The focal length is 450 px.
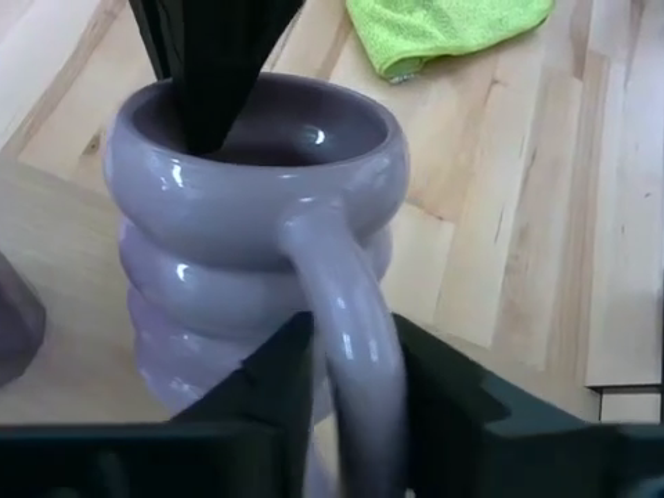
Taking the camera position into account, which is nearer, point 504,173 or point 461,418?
point 461,418

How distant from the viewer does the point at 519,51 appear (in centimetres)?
51.4

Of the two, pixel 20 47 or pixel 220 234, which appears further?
pixel 20 47

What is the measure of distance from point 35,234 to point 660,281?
521 mm

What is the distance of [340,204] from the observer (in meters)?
0.100

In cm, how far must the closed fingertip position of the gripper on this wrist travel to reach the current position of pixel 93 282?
18.6

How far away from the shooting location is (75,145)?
0.312 meters

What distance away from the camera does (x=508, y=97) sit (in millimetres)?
484

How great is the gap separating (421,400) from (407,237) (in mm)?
302

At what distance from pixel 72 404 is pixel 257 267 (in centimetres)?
17.2

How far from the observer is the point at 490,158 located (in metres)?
0.441

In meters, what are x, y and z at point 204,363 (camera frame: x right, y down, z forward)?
(-0.036, 0.032, 0.122)

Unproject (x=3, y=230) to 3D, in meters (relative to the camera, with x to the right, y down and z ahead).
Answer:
(-0.179, -0.010, 0.233)

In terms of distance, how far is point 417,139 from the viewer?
0.418 meters

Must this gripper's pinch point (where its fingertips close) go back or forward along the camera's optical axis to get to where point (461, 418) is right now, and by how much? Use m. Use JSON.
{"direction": "back", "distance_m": 0.046}

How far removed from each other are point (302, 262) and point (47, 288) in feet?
0.668

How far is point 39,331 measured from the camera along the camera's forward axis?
21.2 cm

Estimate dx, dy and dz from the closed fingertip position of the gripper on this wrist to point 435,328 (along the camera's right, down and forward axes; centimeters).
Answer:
(7.5, 4.1, 23.9)

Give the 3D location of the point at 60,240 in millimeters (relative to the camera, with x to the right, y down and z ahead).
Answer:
(-152, -5, 240)

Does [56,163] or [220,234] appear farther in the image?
[56,163]

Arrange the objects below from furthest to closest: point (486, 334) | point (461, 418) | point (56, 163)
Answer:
point (486, 334) > point (56, 163) > point (461, 418)

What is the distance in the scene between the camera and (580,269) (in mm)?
421

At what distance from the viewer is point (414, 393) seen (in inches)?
3.19

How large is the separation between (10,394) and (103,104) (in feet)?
0.727

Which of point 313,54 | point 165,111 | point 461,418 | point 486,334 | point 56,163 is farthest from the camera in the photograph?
point 313,54

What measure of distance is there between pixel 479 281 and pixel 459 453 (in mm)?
332

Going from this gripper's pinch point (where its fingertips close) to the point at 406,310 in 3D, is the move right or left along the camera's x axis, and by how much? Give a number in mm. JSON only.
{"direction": "right", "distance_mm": 52}
